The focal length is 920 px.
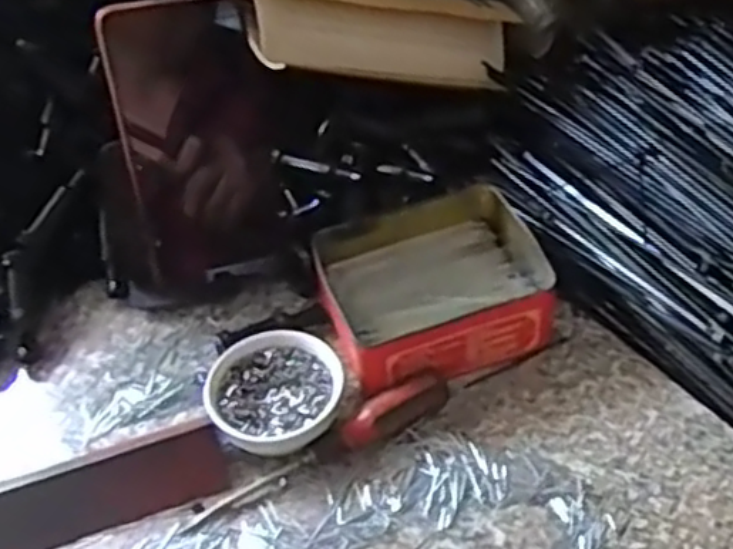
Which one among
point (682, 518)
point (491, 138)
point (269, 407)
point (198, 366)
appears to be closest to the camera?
point (682, 518)

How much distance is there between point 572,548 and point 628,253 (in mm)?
185

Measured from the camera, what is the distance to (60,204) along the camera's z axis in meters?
0.611

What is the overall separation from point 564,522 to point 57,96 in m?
0.415

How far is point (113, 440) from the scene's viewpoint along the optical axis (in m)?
0.527

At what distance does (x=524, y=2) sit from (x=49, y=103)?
14.64 inches

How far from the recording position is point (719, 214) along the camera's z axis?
1.657 ft

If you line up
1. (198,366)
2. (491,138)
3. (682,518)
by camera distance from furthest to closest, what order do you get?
1. (491,138)
2. (198,366)
3. (682,518)

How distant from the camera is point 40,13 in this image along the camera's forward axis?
61.9cm

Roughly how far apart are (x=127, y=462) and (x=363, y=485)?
12.5 cm

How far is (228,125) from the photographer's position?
0.878m

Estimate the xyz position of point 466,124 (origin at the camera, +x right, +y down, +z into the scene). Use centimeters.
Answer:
(7.1, -10.5, 64.6)

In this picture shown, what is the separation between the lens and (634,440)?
1.590 ft

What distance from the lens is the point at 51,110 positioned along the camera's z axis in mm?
614

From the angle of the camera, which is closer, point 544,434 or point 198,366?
point 544,434

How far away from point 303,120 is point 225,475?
0.251 m

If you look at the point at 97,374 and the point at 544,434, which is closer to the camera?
the point at 544,434

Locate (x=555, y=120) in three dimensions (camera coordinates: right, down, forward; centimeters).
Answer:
(13.0, -10.5, 62.2)

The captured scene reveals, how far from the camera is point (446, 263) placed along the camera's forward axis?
1.896 feet

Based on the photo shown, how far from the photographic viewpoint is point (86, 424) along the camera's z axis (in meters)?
0.534

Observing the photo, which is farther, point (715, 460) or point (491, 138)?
point (491, 138)

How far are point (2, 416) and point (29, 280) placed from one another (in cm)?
8.6

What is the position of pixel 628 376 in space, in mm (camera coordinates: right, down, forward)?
(149, 58, 516)
